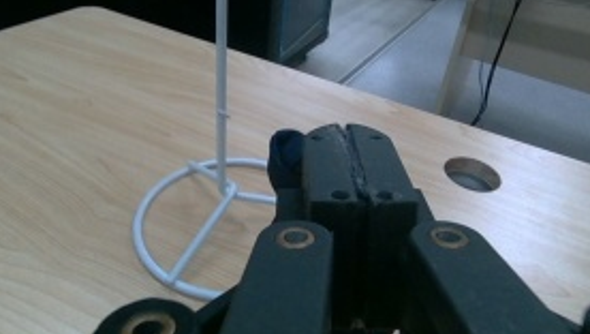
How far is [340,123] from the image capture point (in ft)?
1.472

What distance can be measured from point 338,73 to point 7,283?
1.792 meters

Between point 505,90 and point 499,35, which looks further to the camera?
point 505,90

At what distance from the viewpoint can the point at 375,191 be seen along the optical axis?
0.265 ft

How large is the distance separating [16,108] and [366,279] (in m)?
0.436

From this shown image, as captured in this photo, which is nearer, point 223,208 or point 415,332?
point 415,332

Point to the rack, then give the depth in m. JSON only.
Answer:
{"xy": [221, 99], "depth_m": 0.271}

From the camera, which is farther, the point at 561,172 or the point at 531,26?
the point at 531,26

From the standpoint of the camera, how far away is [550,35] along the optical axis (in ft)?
4.191

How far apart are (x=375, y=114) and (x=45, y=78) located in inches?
13.12

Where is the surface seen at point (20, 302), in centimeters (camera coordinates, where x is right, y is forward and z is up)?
(-15.4, 26.8, -7.6)

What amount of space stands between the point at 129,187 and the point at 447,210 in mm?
244

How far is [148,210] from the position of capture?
333 millimetres

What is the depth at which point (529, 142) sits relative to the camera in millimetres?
1696

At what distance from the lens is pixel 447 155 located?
423 mm

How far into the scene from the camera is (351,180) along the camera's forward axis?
0.086 m

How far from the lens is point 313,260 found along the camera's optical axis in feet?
0.217

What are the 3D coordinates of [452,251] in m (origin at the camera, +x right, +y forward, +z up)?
(0.023, 0.068, -0.012)
